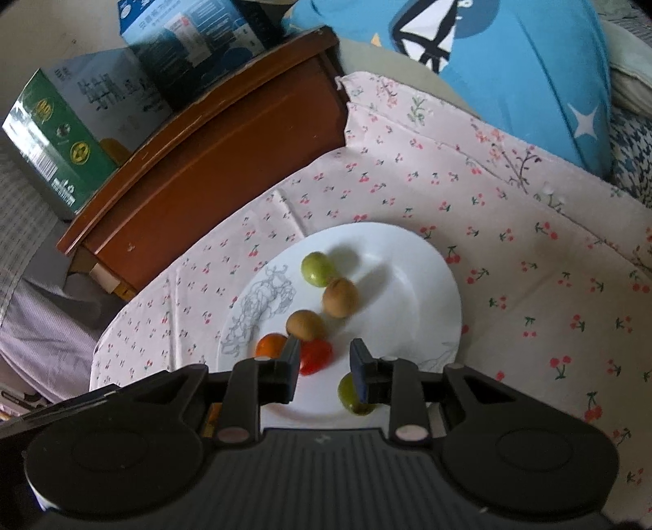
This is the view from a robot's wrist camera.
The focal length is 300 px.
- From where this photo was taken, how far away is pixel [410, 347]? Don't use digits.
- one hundred ninety-three millimetres
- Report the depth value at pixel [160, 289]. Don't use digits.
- four hundred ten millimetres
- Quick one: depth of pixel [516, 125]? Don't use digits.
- one hundred thirty-nine millimetres
